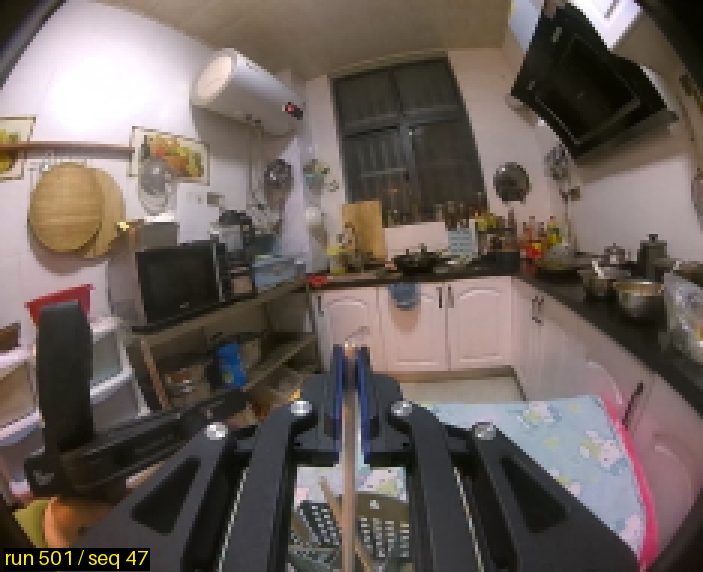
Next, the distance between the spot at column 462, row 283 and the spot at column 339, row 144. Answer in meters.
1.55
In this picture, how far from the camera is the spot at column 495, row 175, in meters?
1.68
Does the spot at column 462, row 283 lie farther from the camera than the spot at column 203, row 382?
Yes
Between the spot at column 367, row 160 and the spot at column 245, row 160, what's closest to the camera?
spot at column 245, row 160
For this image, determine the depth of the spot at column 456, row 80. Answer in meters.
1.65
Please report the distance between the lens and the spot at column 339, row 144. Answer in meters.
2.08
